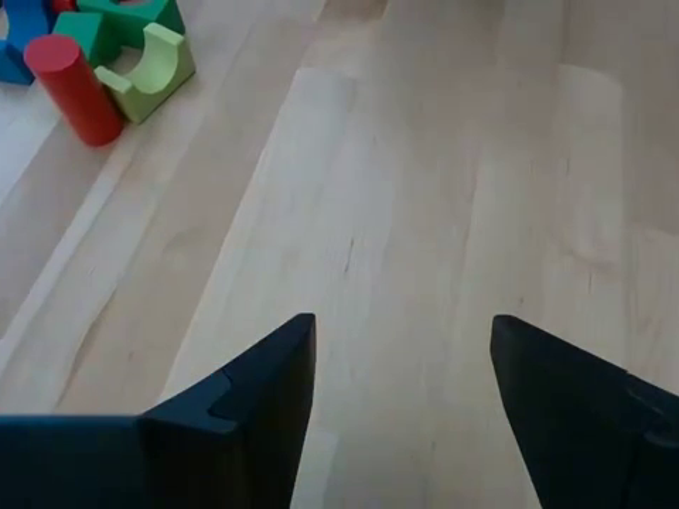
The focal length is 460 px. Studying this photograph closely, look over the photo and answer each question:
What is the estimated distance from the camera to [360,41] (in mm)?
346

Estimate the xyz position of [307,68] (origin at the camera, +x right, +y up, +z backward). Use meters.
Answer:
(-0.023, 0.135, -0.333)

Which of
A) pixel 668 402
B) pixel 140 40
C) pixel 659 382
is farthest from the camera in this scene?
pixel 140 40

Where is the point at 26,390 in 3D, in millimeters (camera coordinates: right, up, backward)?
(-159, -69, -234)

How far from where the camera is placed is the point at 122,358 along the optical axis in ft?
0.79

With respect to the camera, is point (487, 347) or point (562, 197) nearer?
point (487, 347)

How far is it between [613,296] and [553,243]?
44 mm

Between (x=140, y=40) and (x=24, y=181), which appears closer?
(x=24, y=181)

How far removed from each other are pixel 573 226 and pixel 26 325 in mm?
319

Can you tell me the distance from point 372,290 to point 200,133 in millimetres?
157

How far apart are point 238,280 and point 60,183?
0.13 meters

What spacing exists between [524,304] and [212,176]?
20.3cm

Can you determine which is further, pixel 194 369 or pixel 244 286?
pixel 244 286

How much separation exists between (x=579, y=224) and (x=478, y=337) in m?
0.10

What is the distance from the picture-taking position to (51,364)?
240 millimetres

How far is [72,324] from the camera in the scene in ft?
0.82

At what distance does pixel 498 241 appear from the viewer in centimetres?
27.2

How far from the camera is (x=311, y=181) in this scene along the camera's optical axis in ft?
0.95

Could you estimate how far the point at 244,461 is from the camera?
6.0 cm

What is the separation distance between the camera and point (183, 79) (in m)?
0.32

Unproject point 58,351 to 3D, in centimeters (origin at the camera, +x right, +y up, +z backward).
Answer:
(-14.8, -5.1, -24.2)

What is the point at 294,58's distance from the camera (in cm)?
33.7

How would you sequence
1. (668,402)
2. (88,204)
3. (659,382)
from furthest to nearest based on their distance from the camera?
(88,204)
(659,382)
(668,402)
